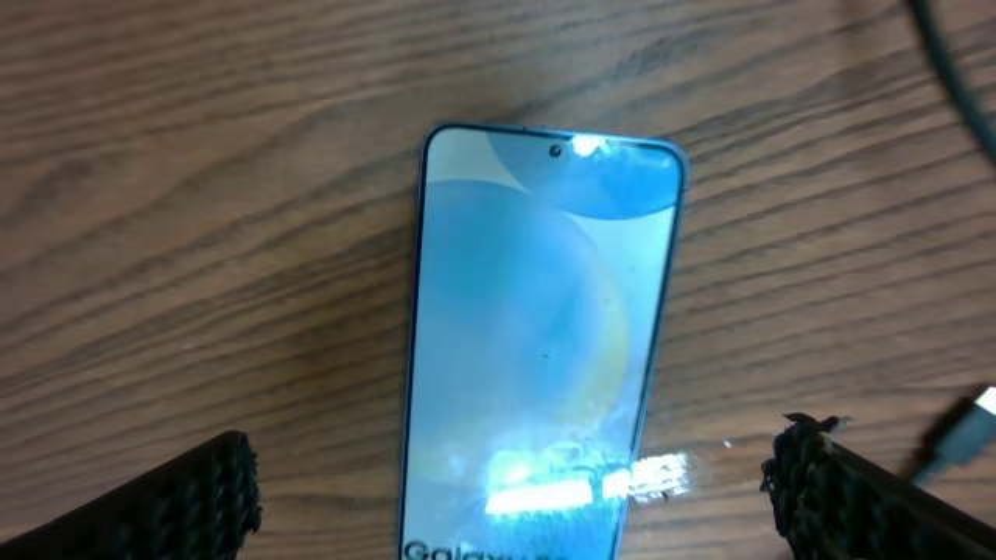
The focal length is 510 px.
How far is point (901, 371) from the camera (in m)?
0.164
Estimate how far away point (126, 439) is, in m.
0.177
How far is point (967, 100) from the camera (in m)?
0.144
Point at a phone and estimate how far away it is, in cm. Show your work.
Position in the image: (551, 203)
Opposite edges: (410, 340), (654, 356)
Span in the image = sqrt((654 - 410)^2 + (356 - 340)^2) = 245 px
True span: about 7.5 cm
Depth = focal length * true span / span in the image = 510 * 7.5 / 245 = 15.6 cm
